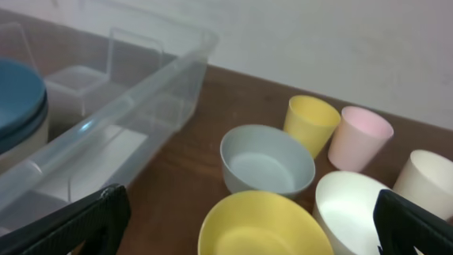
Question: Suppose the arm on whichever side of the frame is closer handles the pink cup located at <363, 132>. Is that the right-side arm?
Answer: yes

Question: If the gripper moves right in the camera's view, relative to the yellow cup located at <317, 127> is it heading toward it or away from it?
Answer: toward it

